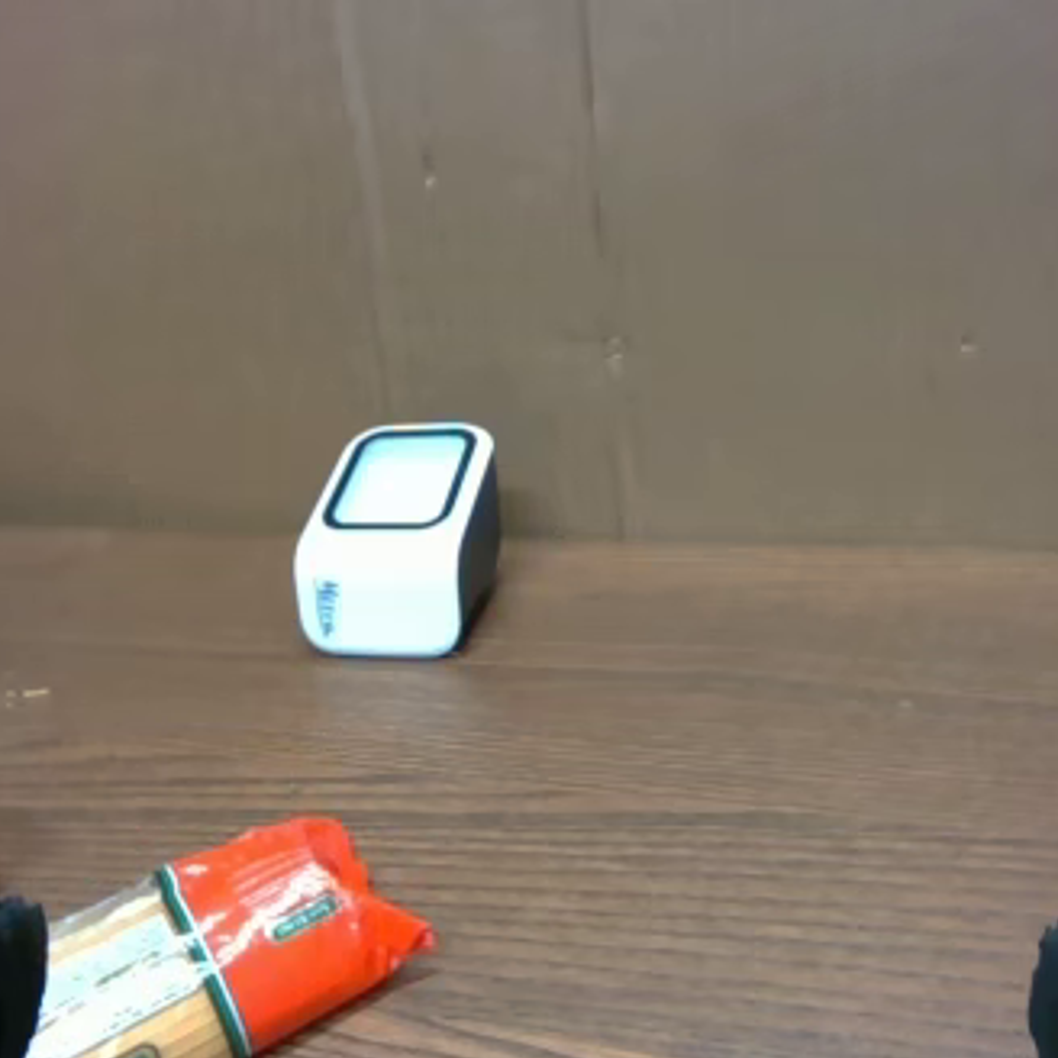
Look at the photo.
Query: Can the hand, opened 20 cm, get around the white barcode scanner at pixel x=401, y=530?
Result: yep
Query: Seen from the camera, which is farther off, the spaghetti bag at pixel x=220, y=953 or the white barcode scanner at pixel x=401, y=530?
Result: The white barcode scanner, by depth.
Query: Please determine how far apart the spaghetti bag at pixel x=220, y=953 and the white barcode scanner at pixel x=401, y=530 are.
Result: 26.3 cm or so.
